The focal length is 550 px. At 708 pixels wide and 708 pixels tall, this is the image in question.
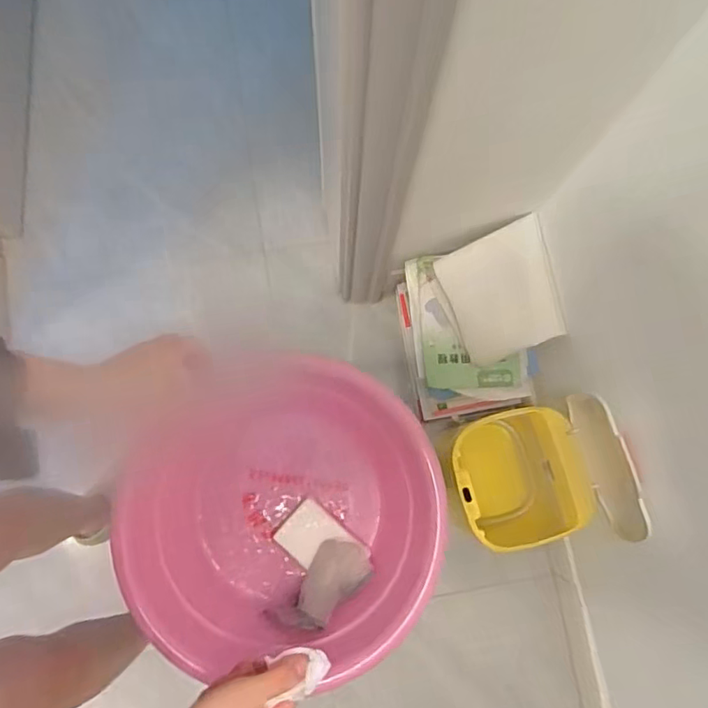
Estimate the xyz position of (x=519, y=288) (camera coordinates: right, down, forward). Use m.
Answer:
(0.287, -0.113, 0.947)

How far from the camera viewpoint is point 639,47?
0.689 m

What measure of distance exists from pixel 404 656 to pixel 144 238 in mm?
1106

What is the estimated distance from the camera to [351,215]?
114.7 cm

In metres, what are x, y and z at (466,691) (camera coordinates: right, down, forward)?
(0.235, 0.703, 1.138)

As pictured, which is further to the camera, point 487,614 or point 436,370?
point 487,614

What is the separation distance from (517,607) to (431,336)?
0.613 meters

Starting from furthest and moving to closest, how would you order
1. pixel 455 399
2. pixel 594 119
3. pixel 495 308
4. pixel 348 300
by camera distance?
pixel 348 300, pixel 455 399, pixel 495 308, pixel 594 119

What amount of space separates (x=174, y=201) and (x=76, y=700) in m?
0.995

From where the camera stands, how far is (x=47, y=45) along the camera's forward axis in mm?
1383

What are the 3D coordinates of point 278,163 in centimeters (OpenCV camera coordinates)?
(-17.0, -43.1, 123.7)

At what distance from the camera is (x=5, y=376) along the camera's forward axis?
1.302ft

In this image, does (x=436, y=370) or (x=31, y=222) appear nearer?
(x=436, y=370)

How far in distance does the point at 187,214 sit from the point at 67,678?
3.082 ft

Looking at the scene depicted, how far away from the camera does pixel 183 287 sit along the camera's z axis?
127.7cm

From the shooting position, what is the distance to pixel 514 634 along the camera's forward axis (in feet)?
3.772

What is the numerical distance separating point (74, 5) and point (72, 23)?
4.6 centimetres

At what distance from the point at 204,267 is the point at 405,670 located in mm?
997

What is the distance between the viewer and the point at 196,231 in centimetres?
127.8

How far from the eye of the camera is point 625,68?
0.711 meters

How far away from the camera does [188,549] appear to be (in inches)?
27.50

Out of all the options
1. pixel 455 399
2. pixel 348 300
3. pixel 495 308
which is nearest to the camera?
pixel 495 308

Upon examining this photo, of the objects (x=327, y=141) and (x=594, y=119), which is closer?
(x=594, y=119)
